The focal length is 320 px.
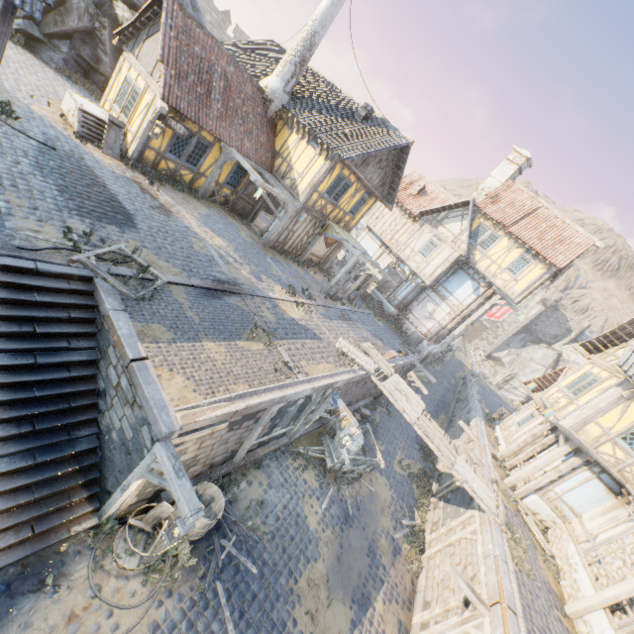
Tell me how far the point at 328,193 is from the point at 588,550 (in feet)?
62.8

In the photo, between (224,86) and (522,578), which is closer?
(522,578)

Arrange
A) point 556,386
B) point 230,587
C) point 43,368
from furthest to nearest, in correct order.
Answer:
point 556,386
point 230,587
point 43,368

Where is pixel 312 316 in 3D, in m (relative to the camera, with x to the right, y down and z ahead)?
(-0.20, -0.02, 14.55)

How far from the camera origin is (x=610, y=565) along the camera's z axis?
11.3 m

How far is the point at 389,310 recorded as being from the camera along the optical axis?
24234 mm

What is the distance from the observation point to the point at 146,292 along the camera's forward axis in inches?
318

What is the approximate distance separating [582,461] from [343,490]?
34.4 ft

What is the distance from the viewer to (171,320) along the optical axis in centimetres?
797

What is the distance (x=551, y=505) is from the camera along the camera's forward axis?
1426 centimetres

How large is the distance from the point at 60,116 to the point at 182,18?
593cm

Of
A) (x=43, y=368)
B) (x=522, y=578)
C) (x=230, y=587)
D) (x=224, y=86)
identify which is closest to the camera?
(x=43, y=368)

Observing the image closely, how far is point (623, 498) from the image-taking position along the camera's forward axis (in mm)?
12883

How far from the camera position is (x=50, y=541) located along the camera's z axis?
19.7ft

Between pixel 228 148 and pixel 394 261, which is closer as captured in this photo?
pixel 228 148

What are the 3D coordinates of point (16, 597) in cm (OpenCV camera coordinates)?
(-510, 476, 538)

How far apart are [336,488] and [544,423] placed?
11.9 meters

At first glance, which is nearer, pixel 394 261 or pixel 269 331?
pixel 269 331

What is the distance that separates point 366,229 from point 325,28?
1483 cm

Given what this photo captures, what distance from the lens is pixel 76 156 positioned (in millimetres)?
10641

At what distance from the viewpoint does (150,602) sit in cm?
643

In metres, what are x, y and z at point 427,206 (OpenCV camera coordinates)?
(8.89, -8.89, 25.52)

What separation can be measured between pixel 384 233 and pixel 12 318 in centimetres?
2457
